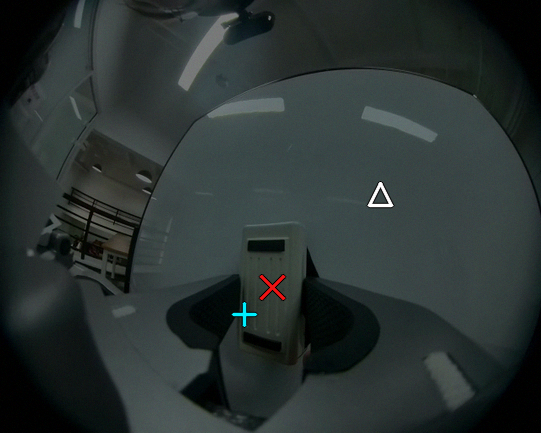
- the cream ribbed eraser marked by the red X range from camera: 9 cm
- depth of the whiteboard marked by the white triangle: 12 cm
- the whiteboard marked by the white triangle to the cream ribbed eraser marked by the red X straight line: 15 cm
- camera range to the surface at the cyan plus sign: 9 cm
